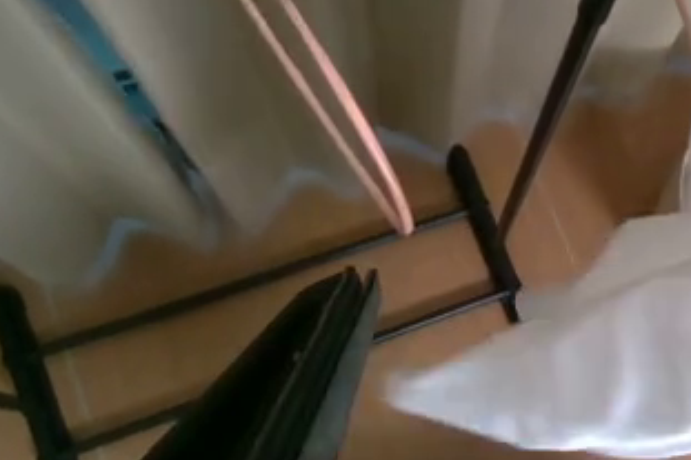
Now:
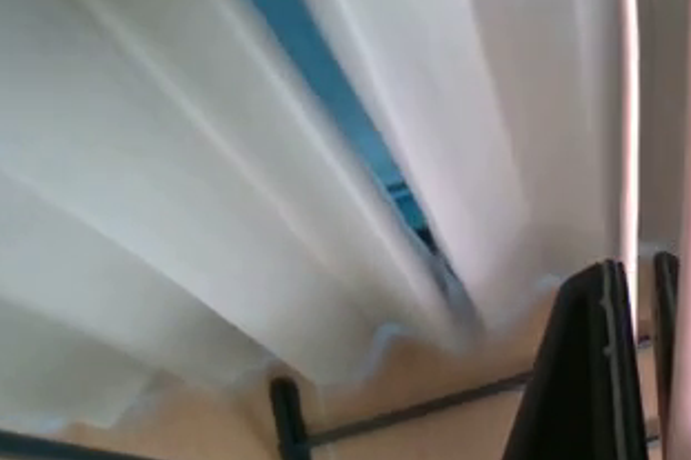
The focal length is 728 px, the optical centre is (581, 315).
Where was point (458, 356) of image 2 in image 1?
[207, 251]
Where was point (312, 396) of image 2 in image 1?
[39, 300]
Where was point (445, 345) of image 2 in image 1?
[191, 239]
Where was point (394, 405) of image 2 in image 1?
[139, 306]
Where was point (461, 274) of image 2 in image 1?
[202, 167]
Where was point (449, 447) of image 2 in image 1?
[206, 344]
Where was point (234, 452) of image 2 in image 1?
out of view
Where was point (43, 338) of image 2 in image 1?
out of view
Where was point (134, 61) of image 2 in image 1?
out of view
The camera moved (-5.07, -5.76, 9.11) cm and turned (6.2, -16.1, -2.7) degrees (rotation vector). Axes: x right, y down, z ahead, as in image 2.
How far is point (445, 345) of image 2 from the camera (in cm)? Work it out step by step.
Same point in image 1: (191, 239)
Lens distortion: small
With the camera's turn undone = (191, 239) rotated by (-6.2, 16.1, 2.7) degrees = (428, 310)
Disparity in y = 310 - 345 = -35 px
Pixels from centre = 310 - 315 = -5 px
Depth = (focal length × move down - pixels from centre × move ahead) / disparity = (728 × (-5.76) - (-5) × 9.11) / (-35) = (-4193.28 - (-45.55)) / (-35) = -4147.73 / (-35) = 118.5 cm
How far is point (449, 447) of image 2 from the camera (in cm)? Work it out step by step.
Same point in image 1: (206, 344)
Lens distortion: small
With the camera's turn undone = (206, 344) rotated by (-6.2, 16.1, 2.7) degrees = (433, 406)
Disparity in y = 406 - 447 = -41 px
Pixels from centre = 406 - 315 = 91 px
Depth = (focal length × move down - pixels from centre × move ahead) / disparity = (728 × (-5.76) - 91 × 9.11) / (-41) = (-4193.28 - 829.01) / (-41) = -5022.29 / (-41) = 122.5 cm
